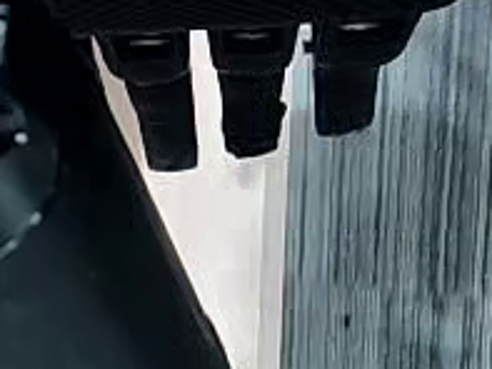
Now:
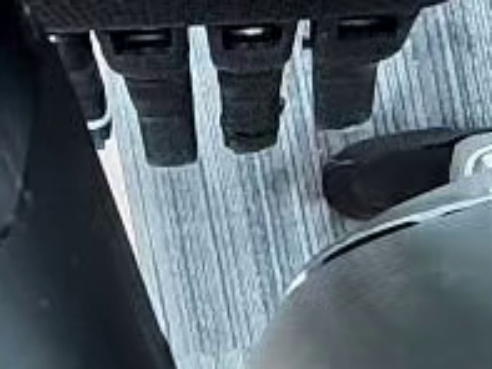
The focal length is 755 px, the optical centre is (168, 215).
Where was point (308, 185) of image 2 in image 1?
out of view
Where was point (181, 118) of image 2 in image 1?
on the gripper
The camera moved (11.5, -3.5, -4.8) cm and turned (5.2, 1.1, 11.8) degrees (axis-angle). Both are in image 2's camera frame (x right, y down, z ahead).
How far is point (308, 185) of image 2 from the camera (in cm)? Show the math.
Match in image 1: out of view, so can't triangulate
Estimated depth: about 60.1 cm
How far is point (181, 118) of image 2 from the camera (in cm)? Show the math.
Match in image 1: it moves with the camera, so can't triangulate
Estimated depth: about 14.4 cm
